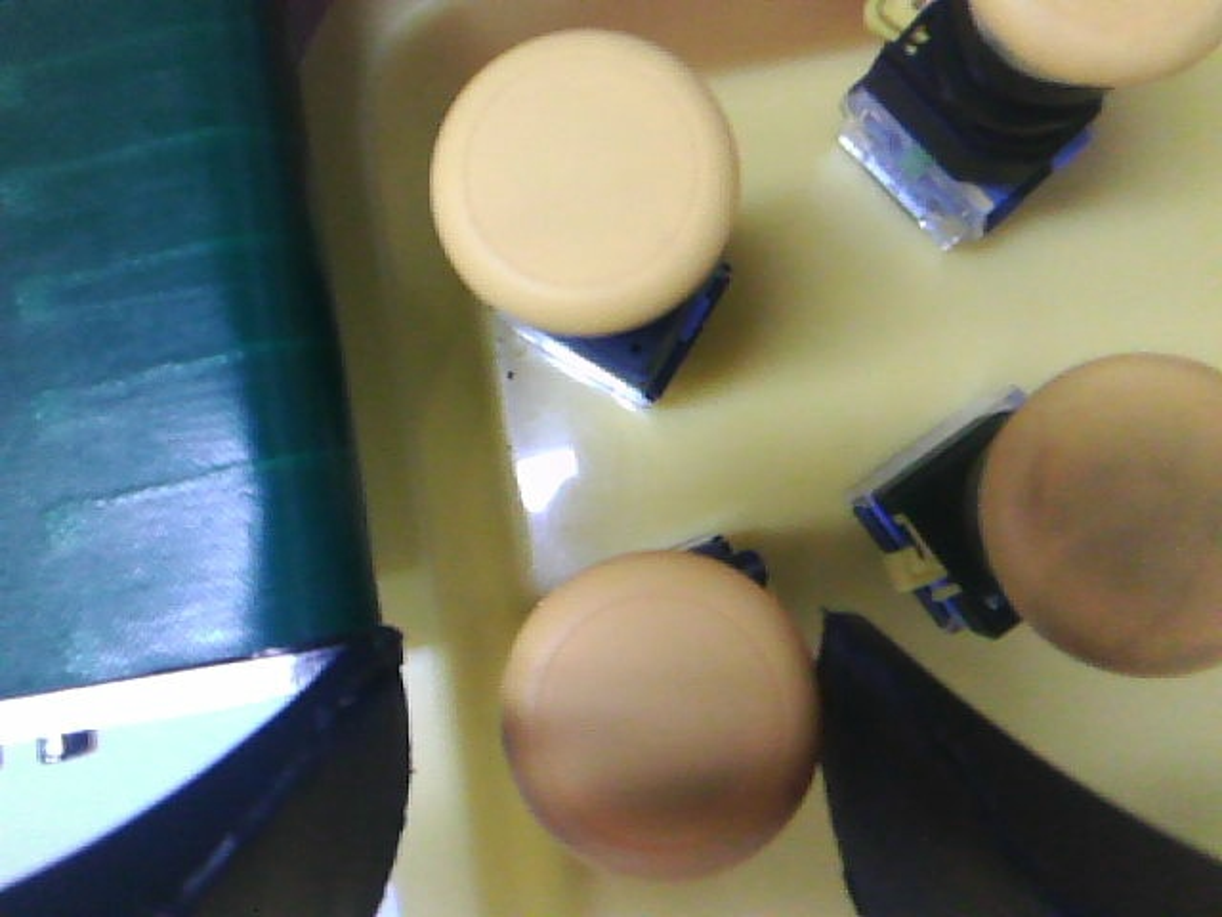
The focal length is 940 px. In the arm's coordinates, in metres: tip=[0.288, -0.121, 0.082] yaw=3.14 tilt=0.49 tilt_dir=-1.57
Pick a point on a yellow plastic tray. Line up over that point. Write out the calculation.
Yellow plastic tray: at (850, 335)
Going straight down, the gripper lands at: (629, 694)
Offset right in the picture ≈ 0.048 m
Offset up in the picture ≈ 0.061 m
Picture right, in the arm's axes = (cos(yaw), sin(yaw)) = (cos(3.14), sin(3.14)) = (-1.000, 0.002)
Picture up, in the arm's axes = (-sin(yaw), cos(yaw)) = (-0.002, -1.000)
Move = offset right · picture right + offset up · picture up = 0.048 · (-1.000, 0.002) + 0.061 · (-0.002, -1.000) = (-0.048, -0.061) m
Target = tip + move = (0.288, -0.121) + (-0.048, -0.061) = (0.240, -0.182) m
Distance to move = √((-0.048)² + (-0.061)²) = 0.078 m
Lined up before the move (within 0.02 m)? 0.078 ≥ 0.02, so no
